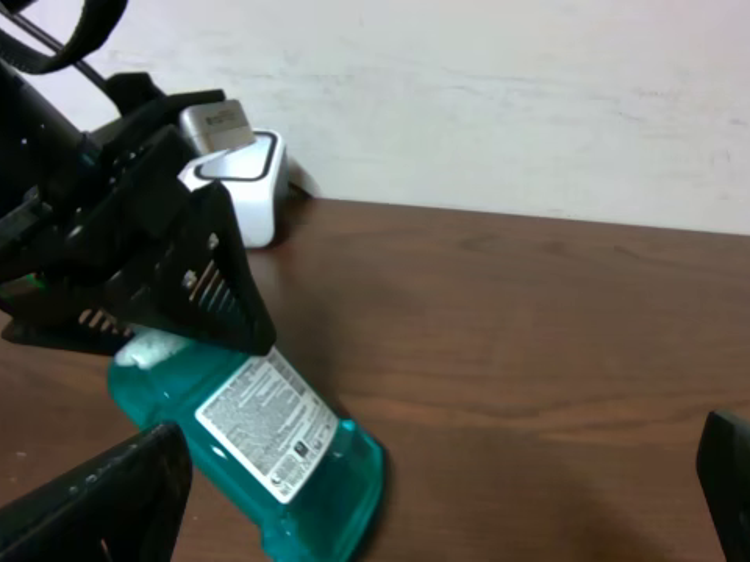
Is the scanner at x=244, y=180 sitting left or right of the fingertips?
Left.
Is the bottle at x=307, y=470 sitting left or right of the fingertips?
Left.
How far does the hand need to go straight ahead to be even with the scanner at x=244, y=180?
15.6 inches.
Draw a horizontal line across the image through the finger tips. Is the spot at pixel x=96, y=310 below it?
No.
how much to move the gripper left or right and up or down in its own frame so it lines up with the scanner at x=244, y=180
Left 7.1 inches, then down 1.6 inches.
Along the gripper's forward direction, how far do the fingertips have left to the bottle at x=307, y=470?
3.7 inches.
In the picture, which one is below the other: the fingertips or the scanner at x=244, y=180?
The fingertips.
